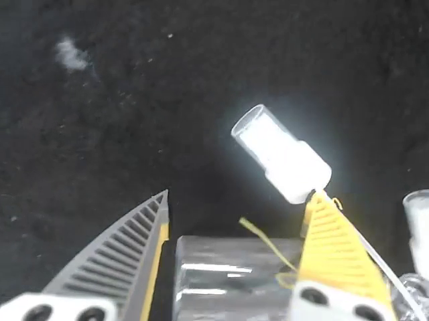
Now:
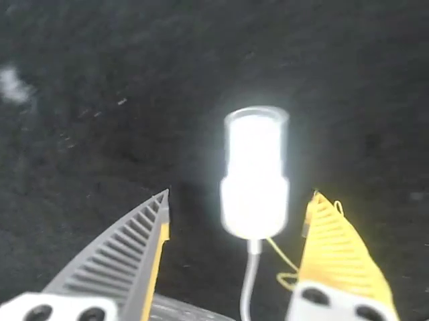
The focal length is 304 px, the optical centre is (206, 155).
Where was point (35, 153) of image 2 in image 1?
[103, 123]
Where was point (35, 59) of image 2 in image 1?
[87, 22]
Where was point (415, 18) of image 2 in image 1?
out of view
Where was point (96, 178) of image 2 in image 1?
[164, 129]
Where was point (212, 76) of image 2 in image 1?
out of view
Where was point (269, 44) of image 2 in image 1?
out of view
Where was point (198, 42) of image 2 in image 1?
out of view
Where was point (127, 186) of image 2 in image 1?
[193, 128]
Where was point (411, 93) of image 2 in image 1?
out of view
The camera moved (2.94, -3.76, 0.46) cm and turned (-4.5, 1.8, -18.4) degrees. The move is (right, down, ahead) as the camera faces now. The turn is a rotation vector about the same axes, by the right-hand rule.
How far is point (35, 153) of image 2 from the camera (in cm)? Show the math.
In image 1: (103, 123)
Lens distortion: small
Corrected for the turn = (103, 123) rotated by (4.5, -1.8, 18.4) degrees = (110, 65)
Shift in y = 65 - 153 = -88 px
Pixels from centre = 65 - 155 = -90 px
Depth = (focal length · move down - pixels from centre · move ahead) / shift = (304 · (-3.76) - (-90) · 0.46) / (-88) = (-1143.04 - (-41.4)) / (-88) = -1101.64 / (-88) = 12.5 cm
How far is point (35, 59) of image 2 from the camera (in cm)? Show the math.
In image 1: (87, 22)
Lens distortion: small
Corrected for the turn = (87, 22) rotated by (4.5, -1.8, 18.4) degrees = (125, -43)
Shift in y = -43 - 59 = -102 px
Pixels from centre = -43 - 155 = -198 px
Depth = (focal length · move down - pixels from centre · move ahead) / shift = (304 · (-3.76) - (-198) · 0.46) / (-102) = (-1143.04 - (-91.08)) / (-102) = -1051.96 / (-102) = 10.3 cm
